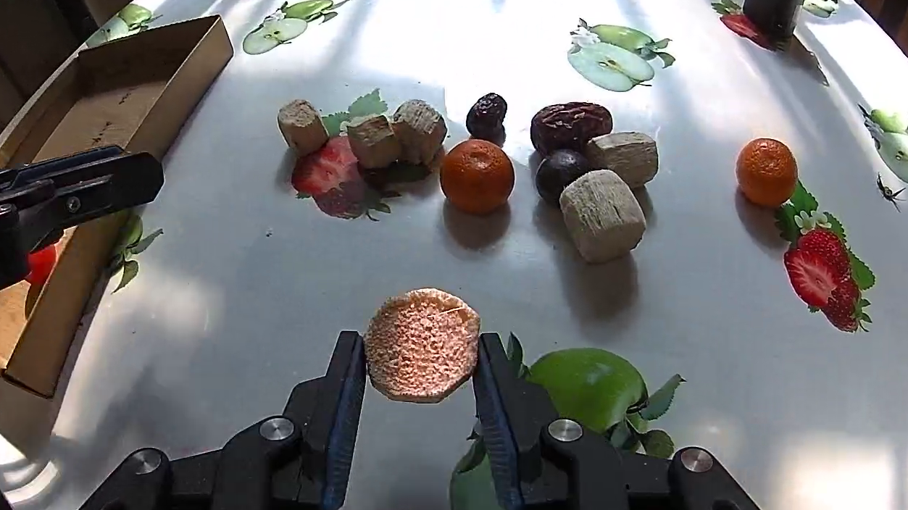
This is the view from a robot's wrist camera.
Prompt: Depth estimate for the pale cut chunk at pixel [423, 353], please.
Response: Somewhere near 10.6 centimeters.

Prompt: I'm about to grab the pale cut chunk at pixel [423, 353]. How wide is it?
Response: My estimate is 2.8 centimeters.

